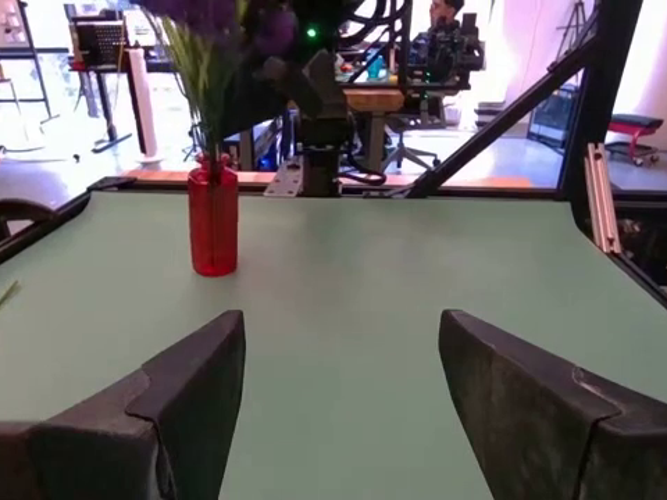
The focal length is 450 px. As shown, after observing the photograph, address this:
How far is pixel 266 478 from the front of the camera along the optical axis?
27.4 cm

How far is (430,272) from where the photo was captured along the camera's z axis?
50.4 cm

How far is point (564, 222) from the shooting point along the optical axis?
0.627 meters

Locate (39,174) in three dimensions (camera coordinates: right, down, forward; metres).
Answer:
(-2.299, -0.593, 3.341)

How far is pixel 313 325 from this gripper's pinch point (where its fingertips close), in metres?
0.310

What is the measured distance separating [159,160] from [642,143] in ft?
13.063

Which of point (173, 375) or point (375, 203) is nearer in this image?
point (173, 375)

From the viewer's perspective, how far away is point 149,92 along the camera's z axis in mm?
3516

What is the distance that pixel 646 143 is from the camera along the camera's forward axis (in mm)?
3883

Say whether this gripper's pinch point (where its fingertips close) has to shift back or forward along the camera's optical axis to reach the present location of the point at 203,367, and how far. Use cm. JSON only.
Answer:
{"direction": "back", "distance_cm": 3.6}

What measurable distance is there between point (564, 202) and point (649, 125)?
3.797 m

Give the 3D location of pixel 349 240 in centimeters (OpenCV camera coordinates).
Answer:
(1.9, -1.1, 57.0)

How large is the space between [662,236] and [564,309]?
0.339 meters

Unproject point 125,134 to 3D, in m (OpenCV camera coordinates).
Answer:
(-1.955, -1.090, 4.092)

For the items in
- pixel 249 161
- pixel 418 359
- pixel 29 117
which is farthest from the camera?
pixel 29 117

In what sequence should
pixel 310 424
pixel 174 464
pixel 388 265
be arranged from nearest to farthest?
pixel 174 464 → pixel 310 424 → pixel 388 265

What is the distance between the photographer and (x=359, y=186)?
2.326ft

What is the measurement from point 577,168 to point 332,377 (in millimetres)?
488

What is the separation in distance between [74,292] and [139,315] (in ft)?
0.314

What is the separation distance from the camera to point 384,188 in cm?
70.8

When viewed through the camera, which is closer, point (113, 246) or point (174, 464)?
point (174, 464)

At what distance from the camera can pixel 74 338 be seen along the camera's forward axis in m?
0.389

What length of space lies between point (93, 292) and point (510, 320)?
1.376 feet

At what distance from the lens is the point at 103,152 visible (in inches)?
151.28

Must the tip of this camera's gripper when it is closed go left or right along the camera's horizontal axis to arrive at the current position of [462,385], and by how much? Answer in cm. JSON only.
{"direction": "right", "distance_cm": 2.5}

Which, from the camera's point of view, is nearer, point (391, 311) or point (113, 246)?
point (391, 311)

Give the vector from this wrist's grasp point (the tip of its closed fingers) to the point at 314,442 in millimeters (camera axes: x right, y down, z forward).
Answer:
(-15, 109, 190)
